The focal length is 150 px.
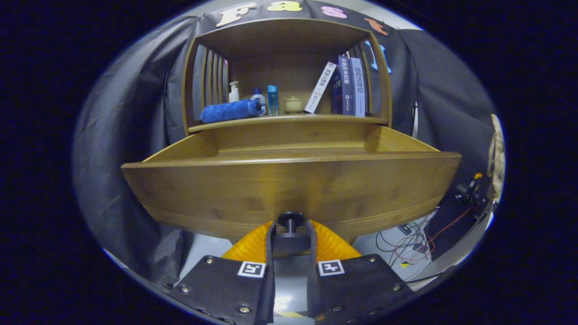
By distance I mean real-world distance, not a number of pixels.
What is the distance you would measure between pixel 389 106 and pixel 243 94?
1.949 feet

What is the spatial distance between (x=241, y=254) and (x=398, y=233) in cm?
92.9

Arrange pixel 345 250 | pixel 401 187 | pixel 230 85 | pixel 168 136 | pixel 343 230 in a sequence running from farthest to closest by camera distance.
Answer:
pixel 168 136, pixel 230 85, pixel 343 230, pixel 401 187, pixel 345 250

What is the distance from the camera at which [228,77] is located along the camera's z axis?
1.710 ft

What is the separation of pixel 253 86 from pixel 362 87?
1.526 feet

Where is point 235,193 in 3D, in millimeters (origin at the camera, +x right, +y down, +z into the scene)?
(-55, 28, 132)

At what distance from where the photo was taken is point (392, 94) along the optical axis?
2.091 ft

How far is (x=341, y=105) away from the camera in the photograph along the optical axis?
44.1cm

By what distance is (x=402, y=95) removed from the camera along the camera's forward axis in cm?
64.0

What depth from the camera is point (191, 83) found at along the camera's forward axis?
267 millimetres

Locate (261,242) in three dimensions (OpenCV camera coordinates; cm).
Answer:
(-2.4, 6.5, 10.0)

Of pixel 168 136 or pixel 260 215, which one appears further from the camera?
pixel 168 136

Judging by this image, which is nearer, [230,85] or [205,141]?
[205,141]

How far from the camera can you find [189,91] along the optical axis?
0.27 metres

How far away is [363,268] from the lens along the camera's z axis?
55 mm

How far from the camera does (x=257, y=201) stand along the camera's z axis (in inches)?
5.37

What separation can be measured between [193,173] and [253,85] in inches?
24.62
